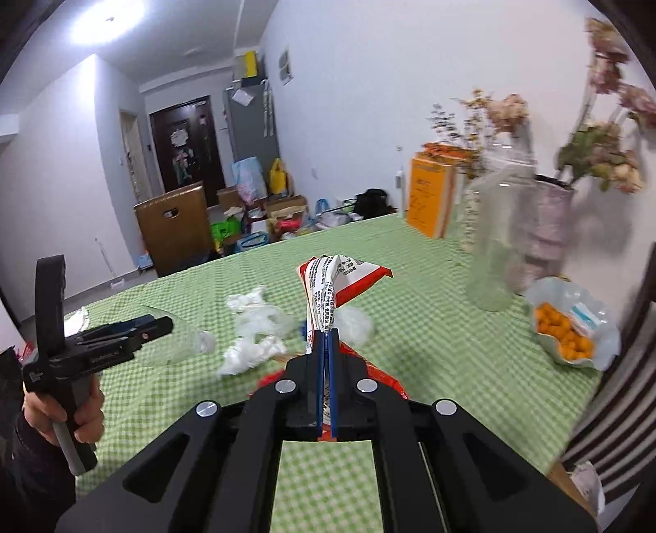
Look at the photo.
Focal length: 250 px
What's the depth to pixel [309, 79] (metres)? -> approx. 1.371 m
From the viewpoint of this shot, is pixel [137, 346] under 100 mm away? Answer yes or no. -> no
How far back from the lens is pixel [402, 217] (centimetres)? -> approx. 80.4 cm
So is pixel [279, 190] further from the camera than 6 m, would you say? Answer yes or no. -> no
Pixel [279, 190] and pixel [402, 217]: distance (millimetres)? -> approx. 2184 mm
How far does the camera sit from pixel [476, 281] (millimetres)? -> approx. 406 mm
